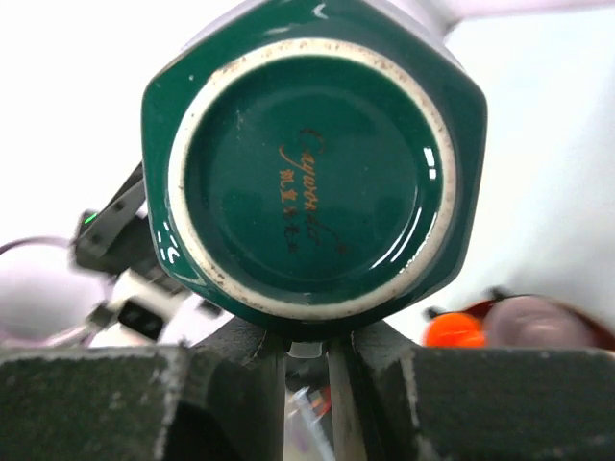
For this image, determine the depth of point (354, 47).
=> 7.1 centimeters
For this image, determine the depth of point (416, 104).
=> 7.5 centimeters
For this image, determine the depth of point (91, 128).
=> 62.4 centimeters
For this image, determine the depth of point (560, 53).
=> 59.3 centimeters
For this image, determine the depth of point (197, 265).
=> 8.2 centimeters
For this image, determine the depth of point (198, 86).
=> 7.4 centimeters
